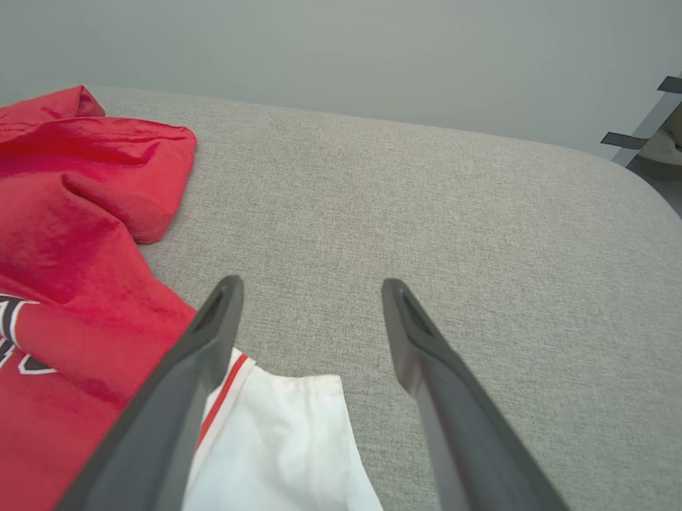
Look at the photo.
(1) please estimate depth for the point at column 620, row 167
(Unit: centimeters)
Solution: 40.5 centimeters.
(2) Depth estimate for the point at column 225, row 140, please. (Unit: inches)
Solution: 12.1 inches.
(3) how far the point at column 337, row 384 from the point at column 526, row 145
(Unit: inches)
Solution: 13.7 inches.
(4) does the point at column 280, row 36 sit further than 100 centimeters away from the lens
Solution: No.
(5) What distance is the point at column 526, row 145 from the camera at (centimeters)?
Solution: 39.5 centimeters.
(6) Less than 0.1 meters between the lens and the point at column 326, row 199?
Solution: No.
